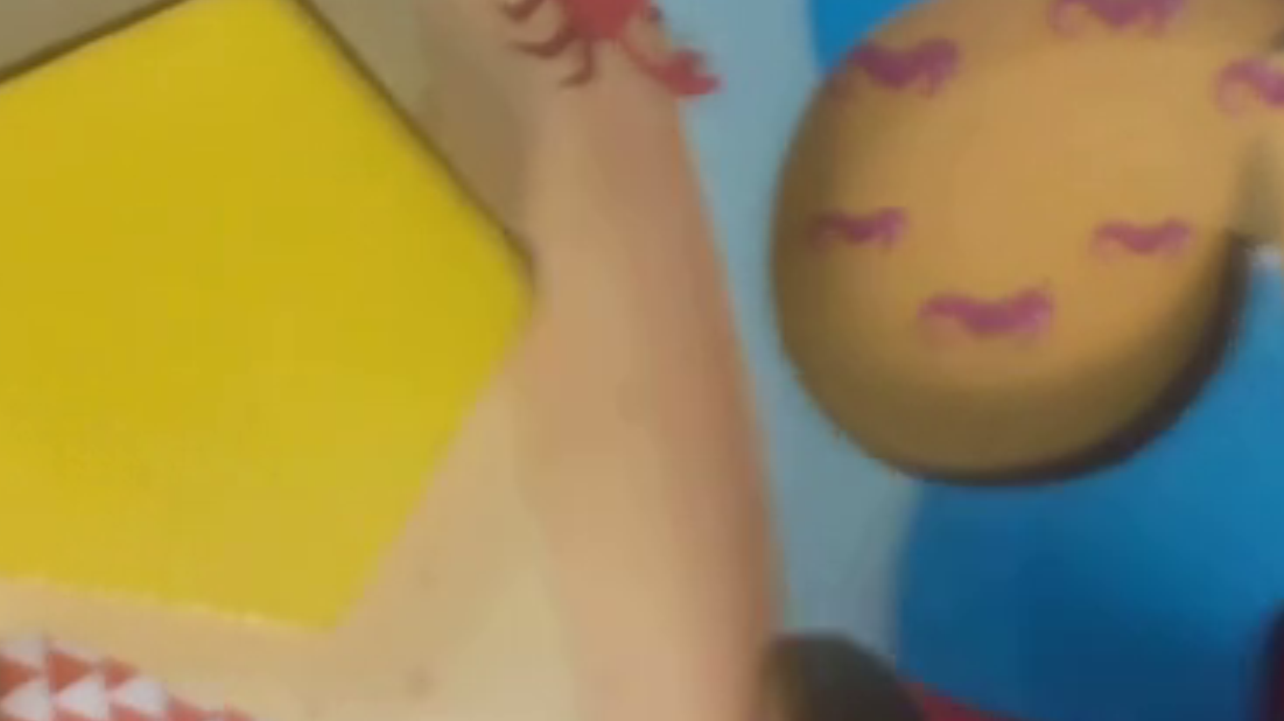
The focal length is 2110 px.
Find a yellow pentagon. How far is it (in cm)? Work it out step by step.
Position in the image: (204, 306)
Edge pixels: (68, 55), (327, 621)
Span in the image = sqrt((327 - 68)**2 + (621 - 55)**2) = 622 px
True span ~ 3.4 cm
Distance from the camera = focal length * true span / span in the image = 2110 * 3.4 / 622 = 11.5 cm
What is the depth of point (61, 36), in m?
0.116
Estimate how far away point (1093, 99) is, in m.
0.121
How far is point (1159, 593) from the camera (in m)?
0.125
